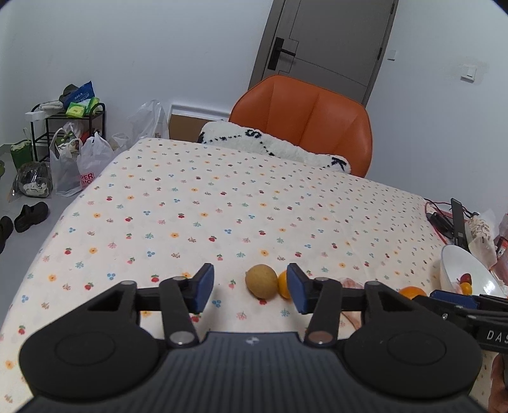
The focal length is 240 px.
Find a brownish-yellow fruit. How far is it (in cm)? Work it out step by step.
Position in the image: (262, 283)
Edges: (245, 281), (277, 281)
Apparent size = 277 - 245 = 32 px
Real size ~ 2.5 cm
Depth = focal length * real size / apparent size = 240 * 2.5 / 32 = 18.8 cm
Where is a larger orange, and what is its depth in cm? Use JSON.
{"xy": [415, 290], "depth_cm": 18.5}
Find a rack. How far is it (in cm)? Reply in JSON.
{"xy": [62, 115], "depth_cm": 111.7}
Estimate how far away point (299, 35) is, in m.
1.204
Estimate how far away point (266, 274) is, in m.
0.182
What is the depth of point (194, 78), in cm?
134.3
